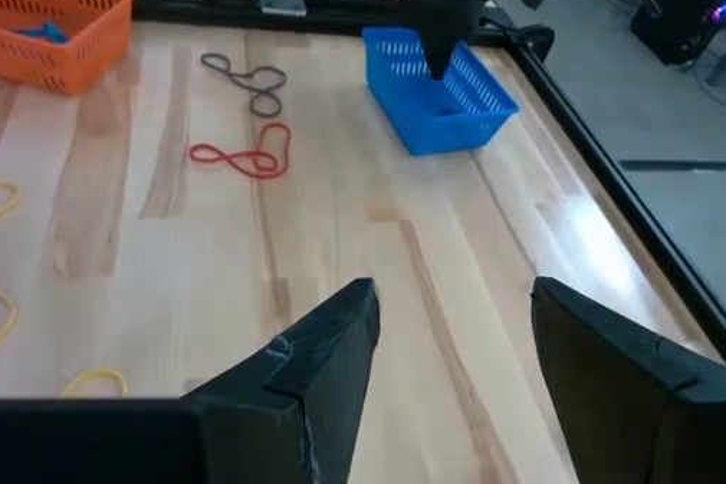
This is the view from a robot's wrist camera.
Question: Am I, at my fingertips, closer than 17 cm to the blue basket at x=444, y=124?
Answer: no

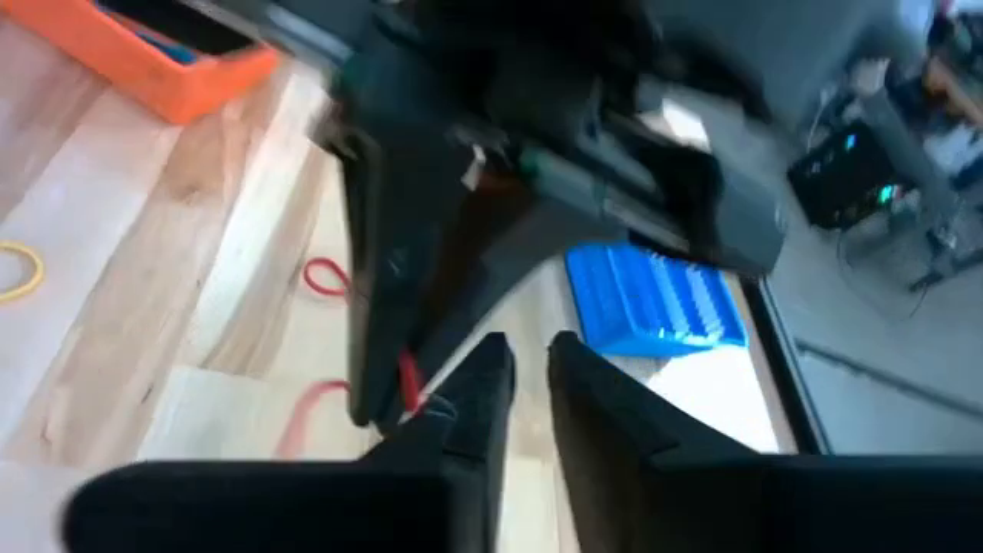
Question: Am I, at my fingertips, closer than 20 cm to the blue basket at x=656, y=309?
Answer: no

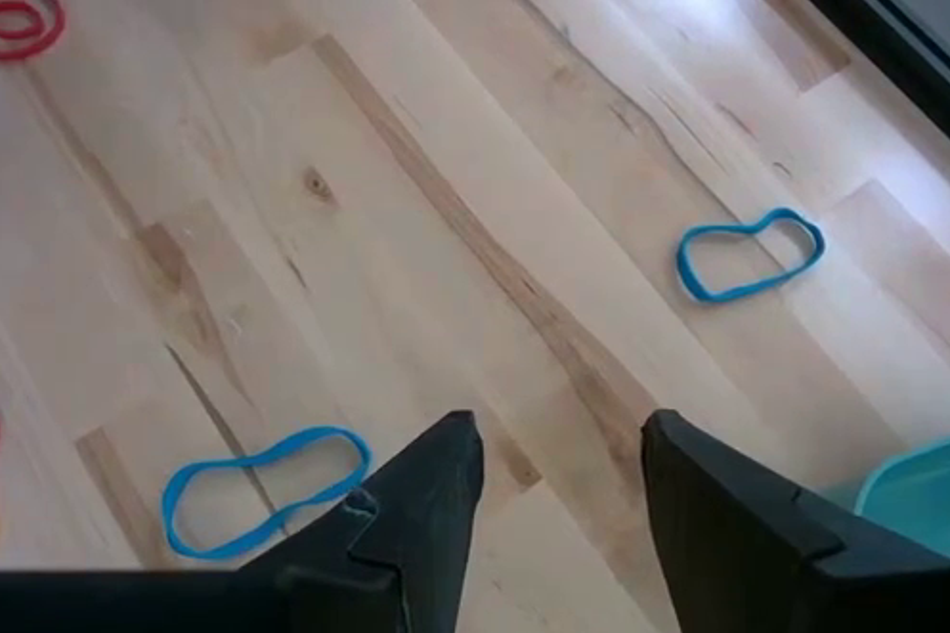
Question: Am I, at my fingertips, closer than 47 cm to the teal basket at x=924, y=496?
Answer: yes

